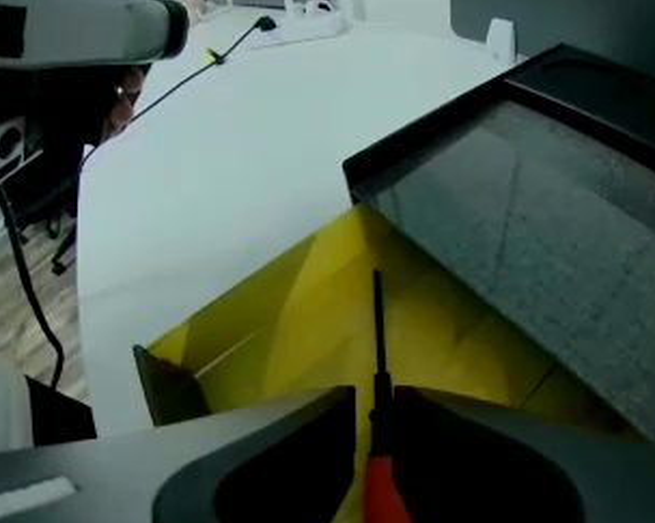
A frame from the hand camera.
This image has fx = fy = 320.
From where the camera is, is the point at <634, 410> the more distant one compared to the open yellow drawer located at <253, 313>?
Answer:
No
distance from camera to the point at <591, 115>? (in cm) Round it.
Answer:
15 cm or so.
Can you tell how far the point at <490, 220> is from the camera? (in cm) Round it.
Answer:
The point at <490, 220> sits about 15 cm away.
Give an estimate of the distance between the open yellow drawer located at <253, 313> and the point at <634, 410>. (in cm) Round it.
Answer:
Around 20 cm.
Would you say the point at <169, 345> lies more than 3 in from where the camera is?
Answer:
Yes
